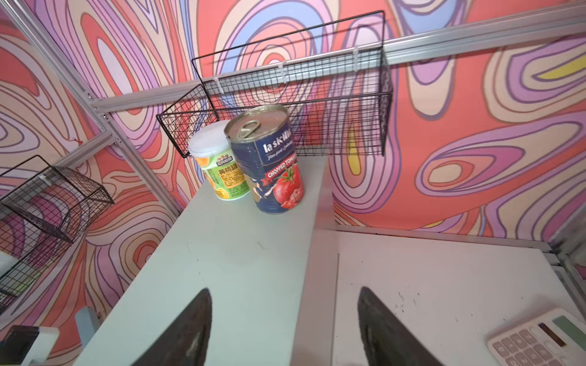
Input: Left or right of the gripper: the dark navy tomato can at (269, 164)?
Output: left
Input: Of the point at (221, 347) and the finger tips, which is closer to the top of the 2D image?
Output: the finger tips
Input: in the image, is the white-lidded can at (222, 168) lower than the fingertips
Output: no
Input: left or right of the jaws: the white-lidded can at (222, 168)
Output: left
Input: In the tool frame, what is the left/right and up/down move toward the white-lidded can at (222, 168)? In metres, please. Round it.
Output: left 0.08m, down 0.02m
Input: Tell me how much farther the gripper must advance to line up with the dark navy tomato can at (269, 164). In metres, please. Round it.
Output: 0.15m
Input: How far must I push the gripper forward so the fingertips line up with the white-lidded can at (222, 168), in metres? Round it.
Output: 0.20m
